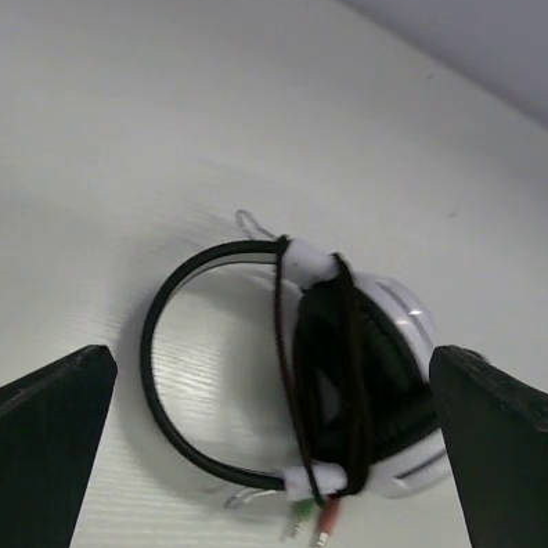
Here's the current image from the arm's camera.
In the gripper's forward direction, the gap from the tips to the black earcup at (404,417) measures 5 centimeters.
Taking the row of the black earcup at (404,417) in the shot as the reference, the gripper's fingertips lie above it.
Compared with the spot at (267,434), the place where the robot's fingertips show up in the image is higher.
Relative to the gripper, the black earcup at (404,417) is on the right.
